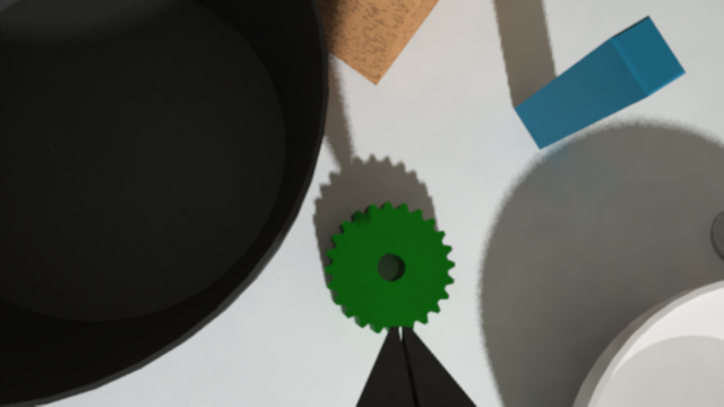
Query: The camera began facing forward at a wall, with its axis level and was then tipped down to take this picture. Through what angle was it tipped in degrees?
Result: 79 deg
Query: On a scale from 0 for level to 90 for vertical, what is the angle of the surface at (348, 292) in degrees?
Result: 0 deg
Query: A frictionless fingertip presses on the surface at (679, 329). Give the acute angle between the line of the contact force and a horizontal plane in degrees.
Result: 48 deg
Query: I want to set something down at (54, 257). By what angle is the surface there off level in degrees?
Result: 0 deg
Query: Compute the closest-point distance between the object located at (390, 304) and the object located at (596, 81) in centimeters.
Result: 5.4 centimetres
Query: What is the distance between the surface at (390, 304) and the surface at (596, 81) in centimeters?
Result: 9.5 centimetres
